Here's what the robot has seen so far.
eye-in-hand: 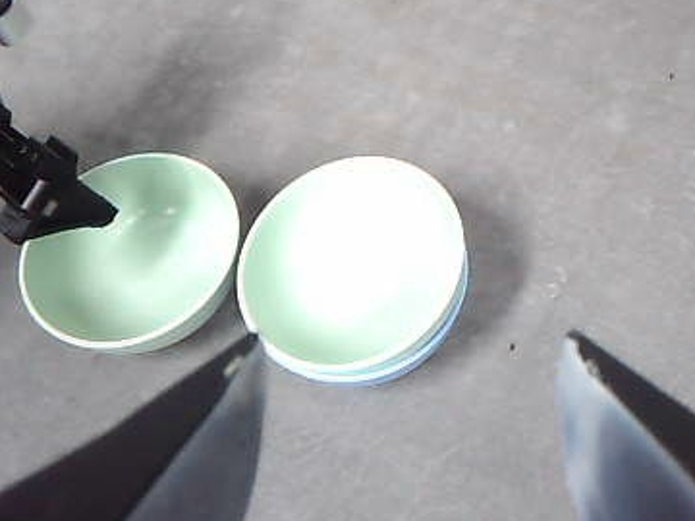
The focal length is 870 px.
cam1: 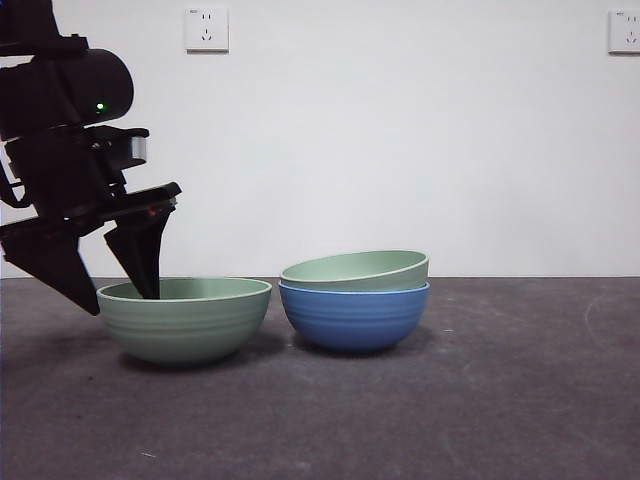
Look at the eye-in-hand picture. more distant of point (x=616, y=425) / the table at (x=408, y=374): The table at (x=408, y=374)
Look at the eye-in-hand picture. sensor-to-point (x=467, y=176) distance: 58.8 cm
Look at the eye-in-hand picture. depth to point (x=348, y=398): 52.9 cm
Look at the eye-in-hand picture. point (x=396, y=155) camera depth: 60.6 cm
